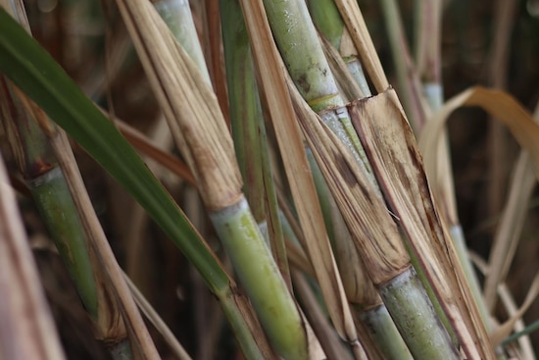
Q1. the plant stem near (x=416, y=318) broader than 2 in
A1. No

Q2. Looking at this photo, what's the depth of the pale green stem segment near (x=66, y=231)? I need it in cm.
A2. 73 cm

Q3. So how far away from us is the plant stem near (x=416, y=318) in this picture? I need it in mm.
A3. 670 mm

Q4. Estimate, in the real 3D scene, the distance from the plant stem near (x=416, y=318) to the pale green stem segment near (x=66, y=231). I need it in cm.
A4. 25 cm

